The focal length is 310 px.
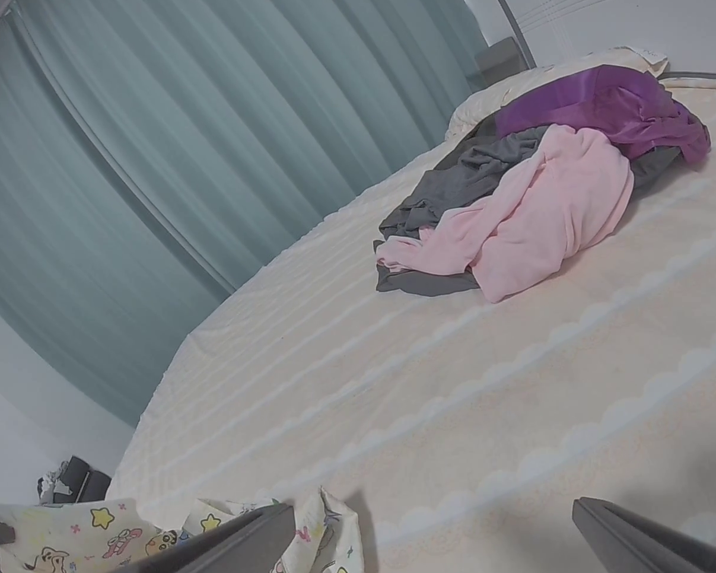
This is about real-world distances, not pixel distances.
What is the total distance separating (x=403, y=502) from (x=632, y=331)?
19.8 centimetres

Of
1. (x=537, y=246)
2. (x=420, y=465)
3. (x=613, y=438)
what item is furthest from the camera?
(x=537, y=246)

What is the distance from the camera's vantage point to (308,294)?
2.084 ft

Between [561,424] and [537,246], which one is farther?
[537,246]

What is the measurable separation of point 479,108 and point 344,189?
0.761m

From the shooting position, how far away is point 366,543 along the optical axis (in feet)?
0.534

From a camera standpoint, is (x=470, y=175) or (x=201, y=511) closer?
(x=201, y=511)

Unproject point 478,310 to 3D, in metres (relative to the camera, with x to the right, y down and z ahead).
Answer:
(0.111, 0.020, 0.270)

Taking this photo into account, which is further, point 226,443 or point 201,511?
point 226,443

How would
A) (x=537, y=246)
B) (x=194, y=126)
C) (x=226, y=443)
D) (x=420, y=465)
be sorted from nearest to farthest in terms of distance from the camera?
(x=420, y=465)
(x=537, y=246)
(x=226, y=443)
(x=194, y=126)

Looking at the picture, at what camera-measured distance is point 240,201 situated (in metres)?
1.500

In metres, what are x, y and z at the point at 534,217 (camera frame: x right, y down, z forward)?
(0.149, -0.066, 0.241)

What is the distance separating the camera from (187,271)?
1611mm

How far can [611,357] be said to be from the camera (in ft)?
0.494

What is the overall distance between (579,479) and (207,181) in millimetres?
1693

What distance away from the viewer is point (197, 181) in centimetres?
144.4

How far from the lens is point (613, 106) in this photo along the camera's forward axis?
227 millimetres

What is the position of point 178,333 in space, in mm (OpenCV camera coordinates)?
(-1077, 235, 1749)

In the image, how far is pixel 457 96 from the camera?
1.404 m

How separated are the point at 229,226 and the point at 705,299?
1689mm

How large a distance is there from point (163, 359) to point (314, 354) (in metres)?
1.866

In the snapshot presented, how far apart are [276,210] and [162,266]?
69.1 cm
